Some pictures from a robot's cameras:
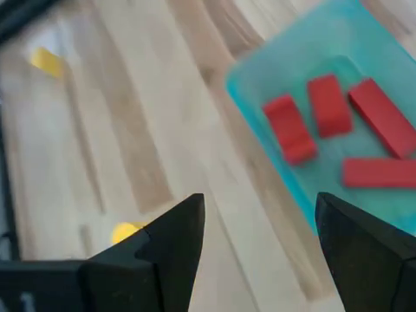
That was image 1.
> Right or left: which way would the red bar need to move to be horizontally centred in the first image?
left
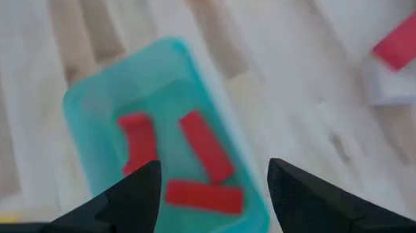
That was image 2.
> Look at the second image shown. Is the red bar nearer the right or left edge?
right
